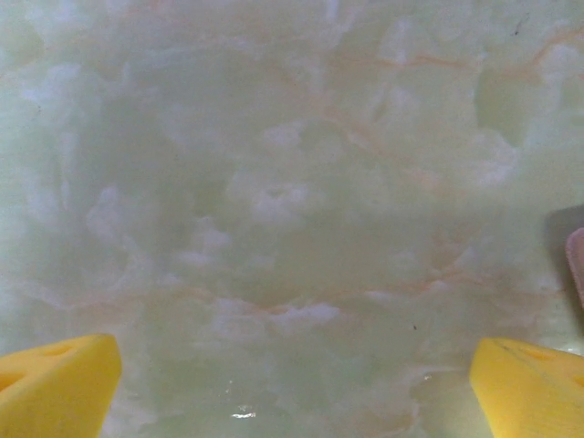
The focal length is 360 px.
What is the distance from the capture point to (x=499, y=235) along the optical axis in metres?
0.092

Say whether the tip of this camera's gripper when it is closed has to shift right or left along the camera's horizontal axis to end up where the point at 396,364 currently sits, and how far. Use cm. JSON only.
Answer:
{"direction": "right", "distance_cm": 2.7}

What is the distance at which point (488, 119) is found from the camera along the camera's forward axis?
9.2 cm

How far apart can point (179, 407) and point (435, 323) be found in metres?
0.075

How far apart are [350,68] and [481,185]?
0.150 ft

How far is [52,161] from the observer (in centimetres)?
10.4

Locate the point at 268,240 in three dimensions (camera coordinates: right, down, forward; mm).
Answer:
(-6, 6, 98)

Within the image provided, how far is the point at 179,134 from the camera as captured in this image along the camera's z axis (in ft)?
0.328

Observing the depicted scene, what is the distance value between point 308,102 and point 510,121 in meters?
0.052

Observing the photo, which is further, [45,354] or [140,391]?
[140,391]

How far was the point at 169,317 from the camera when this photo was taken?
10.1cm

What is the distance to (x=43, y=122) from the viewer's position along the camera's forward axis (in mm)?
104

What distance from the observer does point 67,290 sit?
0.342 ft

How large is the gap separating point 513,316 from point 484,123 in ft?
0.166

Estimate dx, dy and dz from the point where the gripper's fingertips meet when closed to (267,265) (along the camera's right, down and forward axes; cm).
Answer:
(-0.8, -1.7, 0.3)

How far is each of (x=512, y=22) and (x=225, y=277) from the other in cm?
10.0

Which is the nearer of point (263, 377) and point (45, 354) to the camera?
point (45, 354)

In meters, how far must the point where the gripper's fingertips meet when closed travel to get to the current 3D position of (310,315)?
0.006

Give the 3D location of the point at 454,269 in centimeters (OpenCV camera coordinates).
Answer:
(4.3, 1.3, 9.3)

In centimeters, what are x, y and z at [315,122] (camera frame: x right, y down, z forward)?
(0.6, -2.6, 9.6)

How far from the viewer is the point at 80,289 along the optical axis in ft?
0.340

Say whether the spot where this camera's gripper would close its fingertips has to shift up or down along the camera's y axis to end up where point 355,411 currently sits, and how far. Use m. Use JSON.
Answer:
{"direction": "down", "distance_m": 0.022}

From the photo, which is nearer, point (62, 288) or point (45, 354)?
point (45, 354)

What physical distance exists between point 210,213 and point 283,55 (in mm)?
48

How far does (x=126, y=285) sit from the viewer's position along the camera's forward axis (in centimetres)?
10.2
